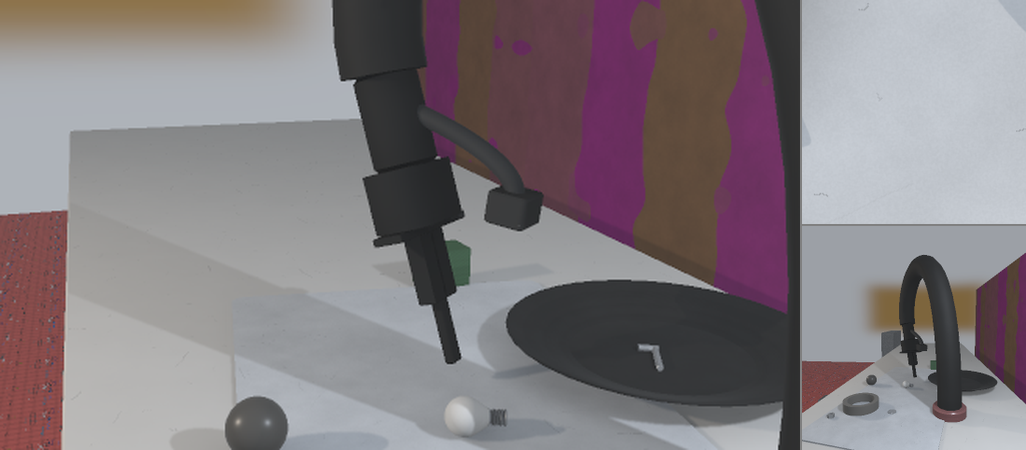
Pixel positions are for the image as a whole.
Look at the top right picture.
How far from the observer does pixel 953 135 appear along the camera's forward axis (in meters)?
0.131

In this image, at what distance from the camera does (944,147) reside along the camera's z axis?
0.430 ft

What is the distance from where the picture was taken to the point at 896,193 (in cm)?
13.1

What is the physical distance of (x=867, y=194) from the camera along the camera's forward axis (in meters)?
0.130
